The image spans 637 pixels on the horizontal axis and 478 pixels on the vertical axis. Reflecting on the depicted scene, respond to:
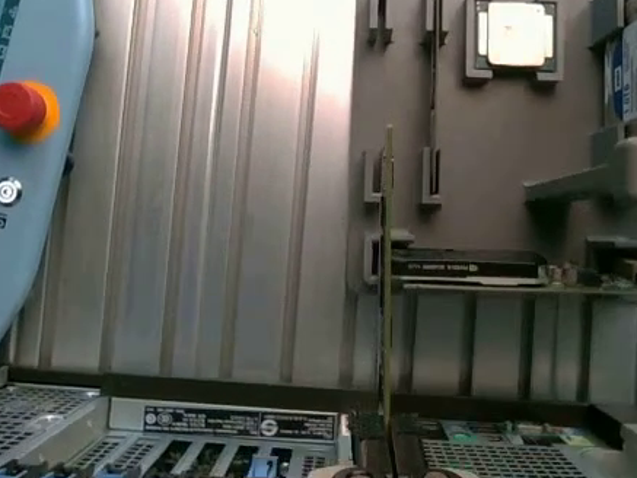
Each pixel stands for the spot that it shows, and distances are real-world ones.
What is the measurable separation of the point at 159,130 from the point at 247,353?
0.16 m

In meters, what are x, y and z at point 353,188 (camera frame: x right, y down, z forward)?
(0.023, -0.033, 0.379)

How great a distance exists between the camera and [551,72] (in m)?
0.36

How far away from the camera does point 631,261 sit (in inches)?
12.85

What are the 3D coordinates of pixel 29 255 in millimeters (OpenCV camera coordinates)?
(-173, 10, 356)

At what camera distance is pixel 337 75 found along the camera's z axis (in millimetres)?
386

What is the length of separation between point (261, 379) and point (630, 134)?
277 mm

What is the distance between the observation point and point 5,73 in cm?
35.6

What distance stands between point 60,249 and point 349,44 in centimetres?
23.6

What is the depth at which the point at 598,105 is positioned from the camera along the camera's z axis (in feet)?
1.22

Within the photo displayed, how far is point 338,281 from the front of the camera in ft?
1.26

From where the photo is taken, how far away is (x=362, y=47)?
38.0cm

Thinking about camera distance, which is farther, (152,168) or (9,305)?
(152,168)

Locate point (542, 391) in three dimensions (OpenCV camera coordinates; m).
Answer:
(0.150, 0.102, 0.378)

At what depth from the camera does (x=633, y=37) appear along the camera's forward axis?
0.33 meters

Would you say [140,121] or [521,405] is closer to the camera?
[521,405]

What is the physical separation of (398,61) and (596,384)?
10.01 inches

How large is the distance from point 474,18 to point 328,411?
0.890 feet

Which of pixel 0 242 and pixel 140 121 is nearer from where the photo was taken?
pixel 0 242

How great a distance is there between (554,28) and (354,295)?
8.67 inches

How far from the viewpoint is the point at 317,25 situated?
38.7cm
